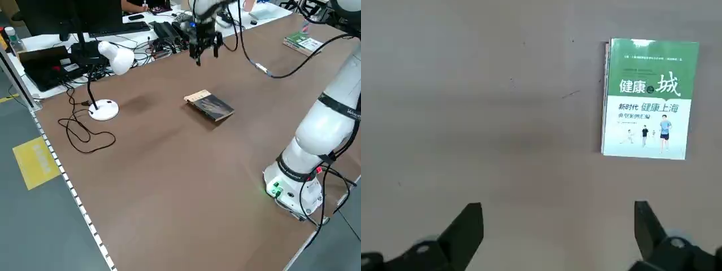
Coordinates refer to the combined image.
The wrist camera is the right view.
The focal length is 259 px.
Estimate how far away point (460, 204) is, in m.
0.60
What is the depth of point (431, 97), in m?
0.56
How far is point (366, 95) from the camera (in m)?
0.56
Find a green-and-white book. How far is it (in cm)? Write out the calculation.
Pixel: (650, 100)
Opposite edges: (646, 157), (652, 39)
Span in the image = √((652 − 646)² + (157 − 39)²) = 118 px
Real span ≈ 23.9 cm
Depth = focal length × real span ÷ span in the image = 259 × 23.9 ÷ 118 = 52.5 cm
